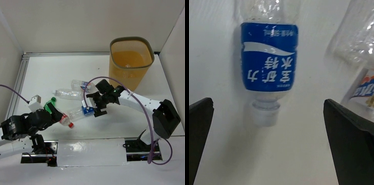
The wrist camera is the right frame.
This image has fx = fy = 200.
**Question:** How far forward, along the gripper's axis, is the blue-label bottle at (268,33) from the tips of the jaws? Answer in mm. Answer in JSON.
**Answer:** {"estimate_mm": 72}

